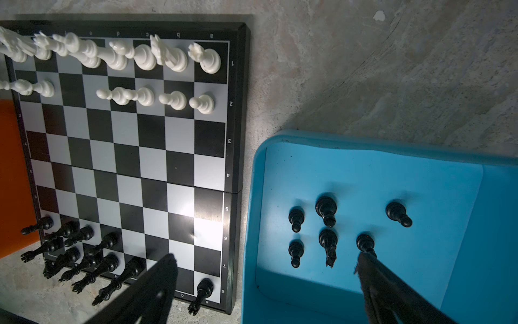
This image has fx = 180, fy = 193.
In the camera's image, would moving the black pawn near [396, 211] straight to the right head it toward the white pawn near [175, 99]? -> no
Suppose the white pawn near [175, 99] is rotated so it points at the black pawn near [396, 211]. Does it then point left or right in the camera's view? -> right
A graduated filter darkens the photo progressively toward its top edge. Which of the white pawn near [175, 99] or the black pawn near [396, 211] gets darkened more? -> the white pawn
